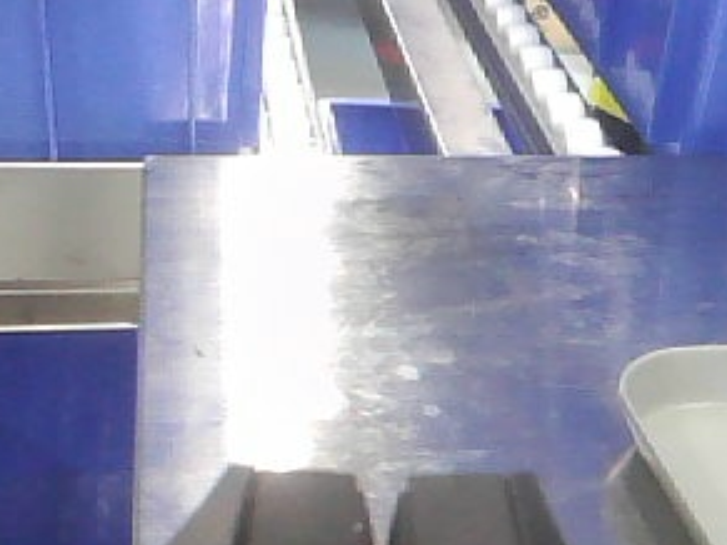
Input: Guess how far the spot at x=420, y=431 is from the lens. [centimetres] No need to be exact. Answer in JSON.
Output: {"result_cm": 39}
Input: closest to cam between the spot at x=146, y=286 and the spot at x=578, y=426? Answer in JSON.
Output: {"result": "spot at x=578, y=426"}
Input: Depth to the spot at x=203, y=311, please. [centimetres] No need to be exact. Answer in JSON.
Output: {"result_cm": 45}
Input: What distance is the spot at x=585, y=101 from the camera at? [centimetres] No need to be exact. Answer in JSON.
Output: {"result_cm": 75}
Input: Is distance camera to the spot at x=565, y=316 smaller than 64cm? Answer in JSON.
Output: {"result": true}
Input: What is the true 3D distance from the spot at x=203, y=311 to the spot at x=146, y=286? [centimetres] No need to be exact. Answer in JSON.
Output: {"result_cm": 3}
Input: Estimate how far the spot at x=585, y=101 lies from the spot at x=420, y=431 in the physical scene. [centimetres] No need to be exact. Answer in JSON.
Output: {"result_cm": 41}
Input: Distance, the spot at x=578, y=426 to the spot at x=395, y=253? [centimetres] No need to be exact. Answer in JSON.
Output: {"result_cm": 13}
